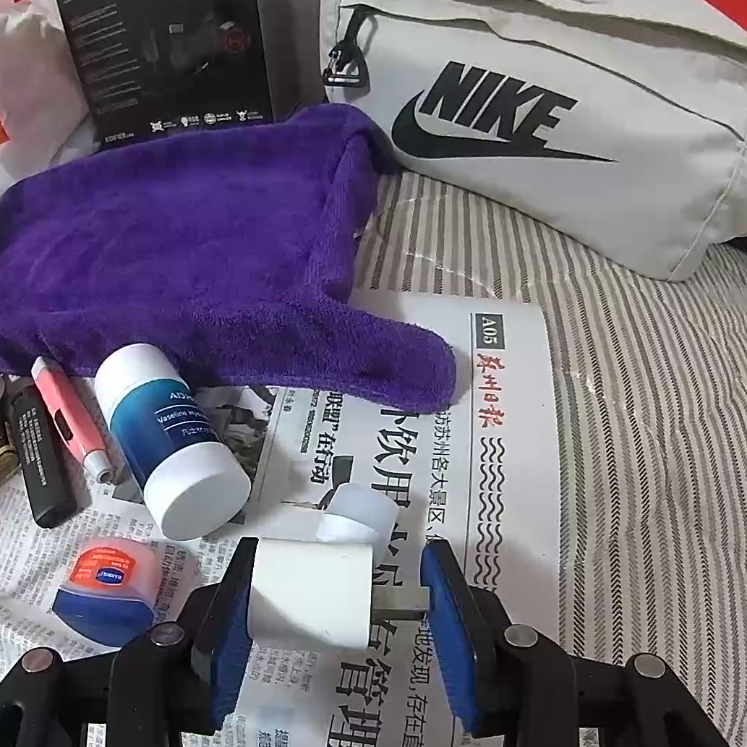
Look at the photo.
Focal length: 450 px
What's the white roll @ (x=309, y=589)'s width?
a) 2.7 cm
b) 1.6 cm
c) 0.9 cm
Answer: a)
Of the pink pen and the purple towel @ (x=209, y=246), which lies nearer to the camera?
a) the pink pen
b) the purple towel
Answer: a)
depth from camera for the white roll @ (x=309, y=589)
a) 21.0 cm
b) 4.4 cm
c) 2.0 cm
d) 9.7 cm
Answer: d)
